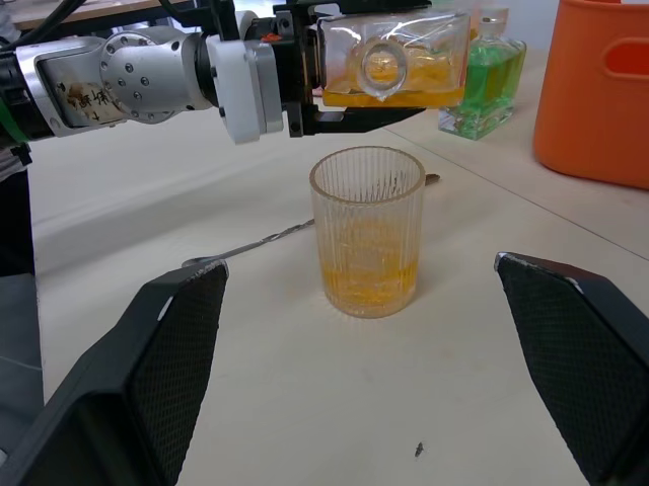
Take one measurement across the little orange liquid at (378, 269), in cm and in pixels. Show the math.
Physical size: about 6.1 cm
Edges: (321, 269), (416, 269)
Apparent size = 416 - 321 = 95 px
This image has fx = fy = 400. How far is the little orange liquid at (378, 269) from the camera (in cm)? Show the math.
Depth = focal length * physical size / apparent size = 400 * 6.1 / 95 = 25.7 cm
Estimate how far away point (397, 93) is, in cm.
21.7
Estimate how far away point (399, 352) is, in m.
0.243
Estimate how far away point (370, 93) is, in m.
0.217
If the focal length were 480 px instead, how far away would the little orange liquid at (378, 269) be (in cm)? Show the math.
Depth = focal length * physical size / apparent size = 480 * 6.1 / 95 = 30.8 cm
